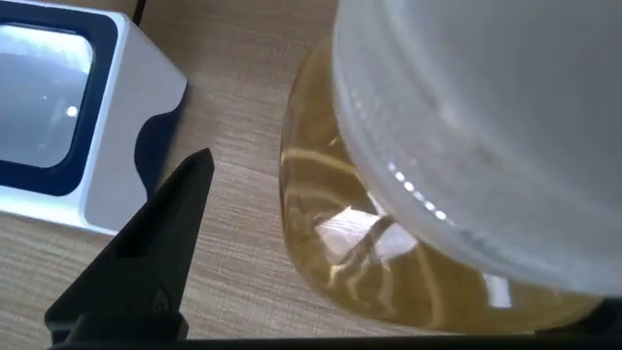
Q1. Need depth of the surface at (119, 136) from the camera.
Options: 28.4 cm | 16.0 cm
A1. 16.0 cm

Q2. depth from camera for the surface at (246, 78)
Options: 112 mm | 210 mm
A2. 210 mm

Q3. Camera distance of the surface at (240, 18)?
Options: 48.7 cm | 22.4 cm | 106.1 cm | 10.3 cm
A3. 22.4 cm

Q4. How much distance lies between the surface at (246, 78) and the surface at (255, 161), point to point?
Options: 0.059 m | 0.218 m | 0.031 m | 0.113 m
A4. 0.059 m

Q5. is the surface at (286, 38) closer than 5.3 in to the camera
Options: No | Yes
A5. No

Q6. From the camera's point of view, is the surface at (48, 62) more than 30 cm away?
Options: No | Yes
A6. No

